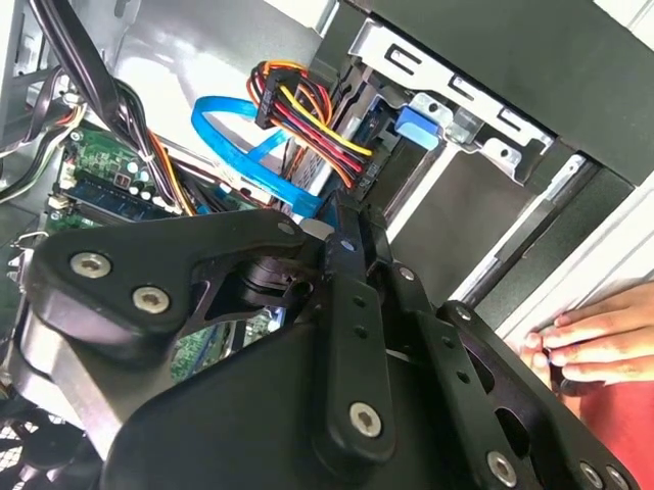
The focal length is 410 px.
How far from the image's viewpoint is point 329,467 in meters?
0.063

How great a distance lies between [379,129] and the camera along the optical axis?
161 mm

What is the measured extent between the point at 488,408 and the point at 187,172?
9.21 inches

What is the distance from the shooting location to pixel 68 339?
70mm

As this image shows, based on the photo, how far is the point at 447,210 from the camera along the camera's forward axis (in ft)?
0.859

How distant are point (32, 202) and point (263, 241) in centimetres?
31.3

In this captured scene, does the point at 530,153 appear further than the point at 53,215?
No

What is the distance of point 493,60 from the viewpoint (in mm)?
130

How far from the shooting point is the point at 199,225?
0.097 m

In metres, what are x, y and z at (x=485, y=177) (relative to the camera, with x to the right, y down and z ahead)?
(0.093, -0.038, 0.233)

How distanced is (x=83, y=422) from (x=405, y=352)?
7.0cm

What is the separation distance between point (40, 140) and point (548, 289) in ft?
1.532

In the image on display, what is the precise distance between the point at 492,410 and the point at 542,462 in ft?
0.072

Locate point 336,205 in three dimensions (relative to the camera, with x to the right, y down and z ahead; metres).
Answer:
(0.004, -0.013, 0.150)

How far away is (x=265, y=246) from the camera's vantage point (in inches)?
4.15

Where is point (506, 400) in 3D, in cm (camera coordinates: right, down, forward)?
(4.7, 4.1, 10.4)

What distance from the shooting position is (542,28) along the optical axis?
0.126m

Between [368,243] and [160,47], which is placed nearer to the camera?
[368,243]

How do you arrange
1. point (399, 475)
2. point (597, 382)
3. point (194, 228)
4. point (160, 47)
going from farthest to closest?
point (597, 382) > point (160, 47) > point (194, 228) > point (399, 475)

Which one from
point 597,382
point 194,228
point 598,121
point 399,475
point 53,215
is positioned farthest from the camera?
point 597,382

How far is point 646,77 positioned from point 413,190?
8.7cm

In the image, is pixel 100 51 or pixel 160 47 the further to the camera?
pixel 160 47

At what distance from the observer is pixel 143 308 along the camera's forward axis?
0.071 metres
